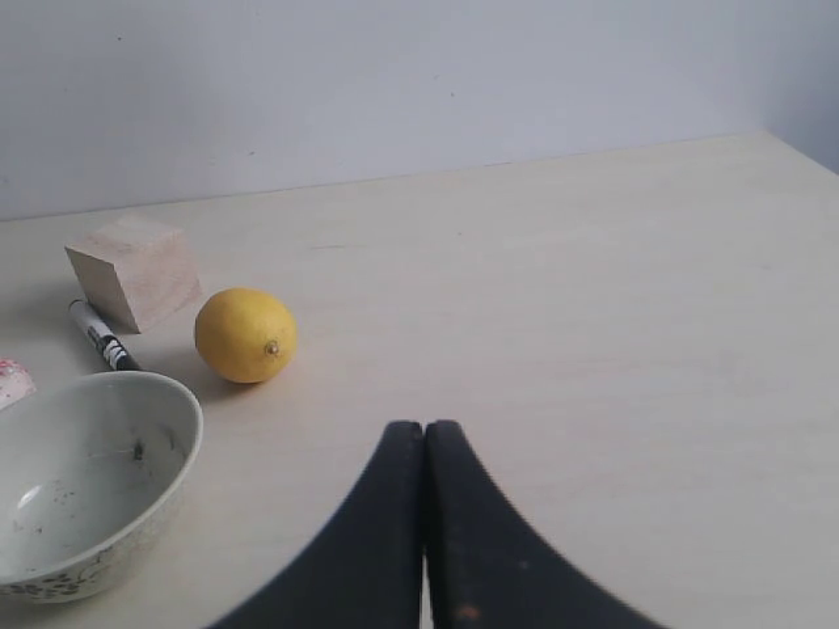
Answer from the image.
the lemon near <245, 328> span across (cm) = 6
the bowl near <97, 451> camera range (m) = 0.36
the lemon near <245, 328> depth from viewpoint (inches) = 15
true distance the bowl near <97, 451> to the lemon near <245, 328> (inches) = 4
